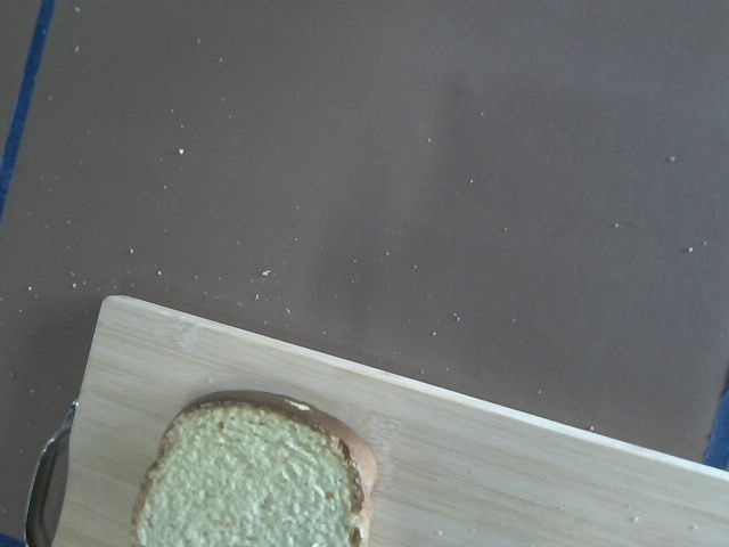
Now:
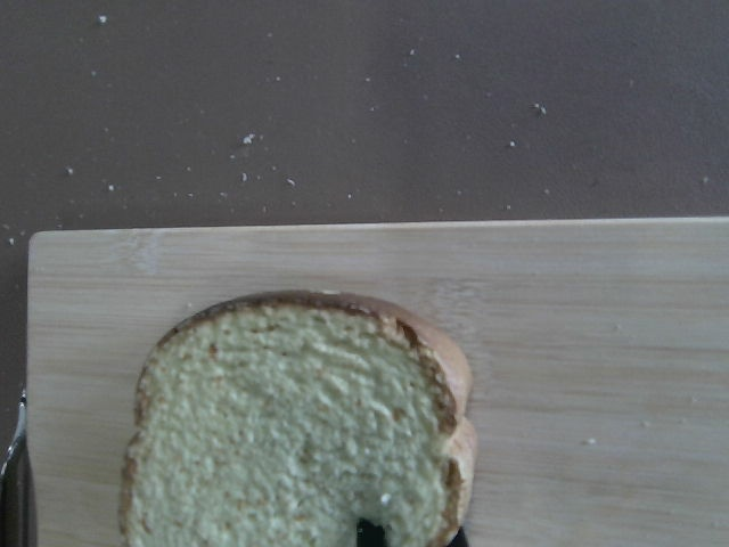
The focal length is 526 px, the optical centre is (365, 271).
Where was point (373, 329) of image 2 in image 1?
[324, 443]
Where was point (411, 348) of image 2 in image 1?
[345, 459]
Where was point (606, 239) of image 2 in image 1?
[470, 417]
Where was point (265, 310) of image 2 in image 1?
[260, 412]
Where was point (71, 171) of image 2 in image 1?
[132, 251]
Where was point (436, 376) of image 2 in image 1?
[356, 479]
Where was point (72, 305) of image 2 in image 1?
[120, 357]
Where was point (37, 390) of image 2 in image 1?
[85, 404]
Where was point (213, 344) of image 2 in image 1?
[222, 423]
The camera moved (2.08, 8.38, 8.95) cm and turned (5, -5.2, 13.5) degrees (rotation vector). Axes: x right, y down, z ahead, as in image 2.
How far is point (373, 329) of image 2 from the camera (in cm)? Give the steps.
Same point in image 1: (324, 443)
Lens distortion: small
With the camera's turn undone = (324, 443) rotated by (-5, 5.2, -13.5) degrees = (419, 495)
Parallax in y = 495 - 329 = 166 px
Pixels from centre = 495 - 271 = 224 px
Depth = (focal length * move down - pixels from centre * move ahead) / parallax = (526 * 8.38 - 224 * 8.95) / 166 = (4407.88 - 2004.8) / 166 = 2403.08 / 166 = 14.5 cm
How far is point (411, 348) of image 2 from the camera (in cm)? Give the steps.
Same point in image 1: (345, 459)
Lens distortion: small
With the camera's turn undone = (345, 459) rotated by (-5, 5.2, -13.5) degrees = (444, 507)
Parallax in y = 507 - 348 = 159 px
Pixels from centre = 507 - 271 = 236 px
Depth = (focal length * move down - pixels from centre * move ahead) / parallax = (526 * 8.38 - 236 * 8.95) / 159 = (4407.88 - 2112.2) / 159 = 2295.68 / 159 = 14.4 cm
